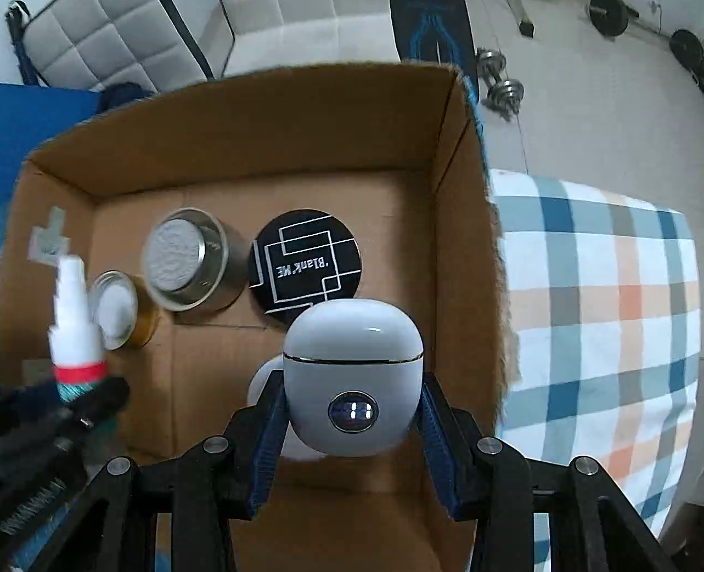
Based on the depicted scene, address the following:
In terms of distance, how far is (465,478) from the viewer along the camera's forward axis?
0.065 metres

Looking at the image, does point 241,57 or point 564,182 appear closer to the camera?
point 564,182

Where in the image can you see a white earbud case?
[353, 377]

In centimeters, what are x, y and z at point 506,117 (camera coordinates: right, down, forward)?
(53.5, -59.1, 98.5)

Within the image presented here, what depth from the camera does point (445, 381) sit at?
0.184 meters

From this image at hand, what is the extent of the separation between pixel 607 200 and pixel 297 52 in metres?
0.688

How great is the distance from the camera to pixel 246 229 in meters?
0.241

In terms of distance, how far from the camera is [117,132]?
0.169m

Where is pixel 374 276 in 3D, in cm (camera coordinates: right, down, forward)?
(1.5, -0.7, 22.9)

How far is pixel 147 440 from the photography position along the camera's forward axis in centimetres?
22.6

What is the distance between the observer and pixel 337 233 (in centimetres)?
20.2

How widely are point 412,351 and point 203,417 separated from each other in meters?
0.200

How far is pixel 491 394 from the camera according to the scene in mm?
116

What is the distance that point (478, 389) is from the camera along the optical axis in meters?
0.132

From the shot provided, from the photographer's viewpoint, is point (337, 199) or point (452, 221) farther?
point (337, 199)

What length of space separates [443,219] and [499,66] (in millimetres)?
1145

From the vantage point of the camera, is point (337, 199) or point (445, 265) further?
point (337, 199)

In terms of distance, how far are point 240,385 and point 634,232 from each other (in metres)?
0.350
